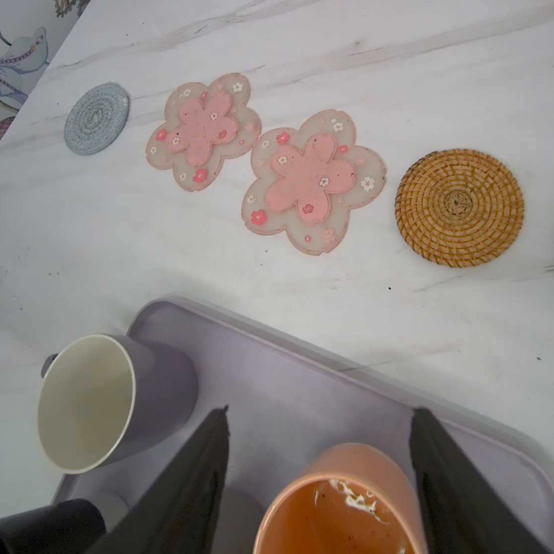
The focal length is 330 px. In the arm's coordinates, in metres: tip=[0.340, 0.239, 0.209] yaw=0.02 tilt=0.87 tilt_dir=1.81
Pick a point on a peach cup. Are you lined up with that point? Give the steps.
Peach cup: pixel (342, 500)
Spot straight below the gripper: (379, 404)
Offset right in the picture ~ -0.030 m
Offset up in the picture ~ -0.061 m
Picture right, in the arm's axes = (cos(yaw), sin(yaw)) = (cos(0.02), sin(0.02)) = (1.000, 0.020)
Picture up, in the arm's axes = (-sin(yaw), cos(yaw)) = (-0.020, 1.000)
Move = offset right * picture right + offset up * picture up = -0.030 * (1.000, 0.020) + (-0.061) * (-0.020, 1.000) = (-0.029, -0.062) m
New position = tip + move = (0.340, 0.239) + (-0.029, -0.062) = (0.311, 0.177) m
Distance to move = sqrt((-0.029)**2 + (-0.062)**2) = 0.068 m
Lined up (within 0.02 m)? 0.068 >= 0.02, so no
